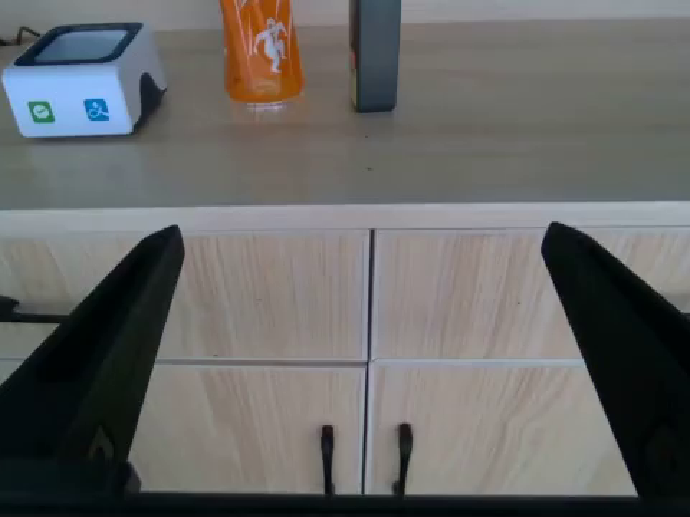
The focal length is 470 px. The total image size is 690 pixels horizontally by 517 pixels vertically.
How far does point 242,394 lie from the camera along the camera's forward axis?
0.435 metres

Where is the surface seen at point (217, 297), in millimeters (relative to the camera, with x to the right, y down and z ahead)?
(-98, 31, 361)

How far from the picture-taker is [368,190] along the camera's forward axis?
32.3 centimetres

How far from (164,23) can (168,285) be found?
2.306 feet

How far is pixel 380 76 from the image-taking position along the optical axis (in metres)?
0.396

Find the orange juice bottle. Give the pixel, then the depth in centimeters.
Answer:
[262, 52], 37.1 centimeters

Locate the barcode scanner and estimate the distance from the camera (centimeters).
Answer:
(82, 98), 36.3 centimeters

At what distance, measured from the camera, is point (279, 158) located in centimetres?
35.8

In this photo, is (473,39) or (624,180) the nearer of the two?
(624,180)

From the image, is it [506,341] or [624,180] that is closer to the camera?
[624,180]

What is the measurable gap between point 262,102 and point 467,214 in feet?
0.654

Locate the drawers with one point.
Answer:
(262, 293)

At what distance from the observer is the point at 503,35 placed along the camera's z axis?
601 mm

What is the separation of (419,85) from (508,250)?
0.716 ft

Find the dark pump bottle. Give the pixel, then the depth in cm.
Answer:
[375, 58], 38.5 cm

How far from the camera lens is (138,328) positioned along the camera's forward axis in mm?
89

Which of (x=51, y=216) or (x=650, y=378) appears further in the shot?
(x=51, y=216)

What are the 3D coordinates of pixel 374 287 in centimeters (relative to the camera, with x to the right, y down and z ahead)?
(2.3, 2.3, 35.8)

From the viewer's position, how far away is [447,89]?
462mm

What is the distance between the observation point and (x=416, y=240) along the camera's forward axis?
32.9cm

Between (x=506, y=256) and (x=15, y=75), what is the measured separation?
39.8 cm
